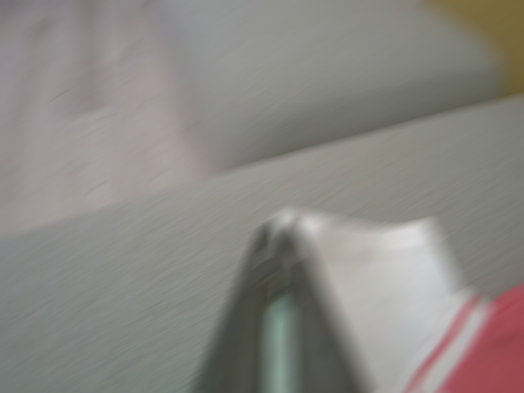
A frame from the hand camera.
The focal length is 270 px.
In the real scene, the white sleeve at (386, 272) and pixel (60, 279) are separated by 22.5cm, point to point.
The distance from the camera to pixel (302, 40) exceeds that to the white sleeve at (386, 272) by 26.9cm.
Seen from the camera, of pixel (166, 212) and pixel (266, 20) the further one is pixel (266, 20).
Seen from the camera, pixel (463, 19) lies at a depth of 57.2cm.
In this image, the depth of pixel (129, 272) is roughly 18.9cm.
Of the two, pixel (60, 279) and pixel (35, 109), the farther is pixel (35, 109).
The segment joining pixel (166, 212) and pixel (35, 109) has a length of 100.7cm.
